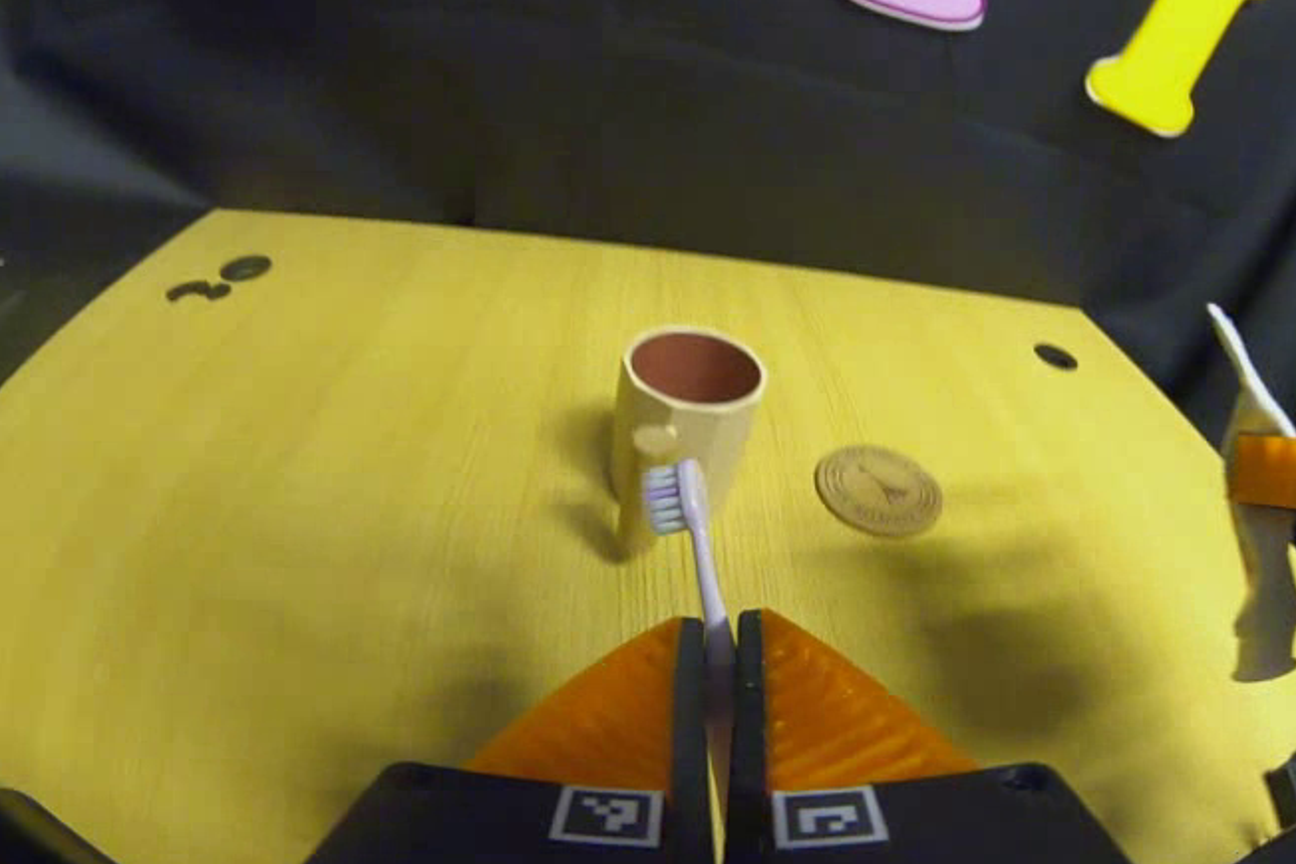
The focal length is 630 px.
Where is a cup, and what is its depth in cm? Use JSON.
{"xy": [698, 382], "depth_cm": 36.5}
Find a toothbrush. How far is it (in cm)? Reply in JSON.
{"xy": [672, 485], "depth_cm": 16.4}
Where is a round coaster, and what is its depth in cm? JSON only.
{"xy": [875, 485], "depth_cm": 40.4}
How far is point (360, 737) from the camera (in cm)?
18.8
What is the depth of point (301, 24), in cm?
40.0
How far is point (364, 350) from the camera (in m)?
0.416
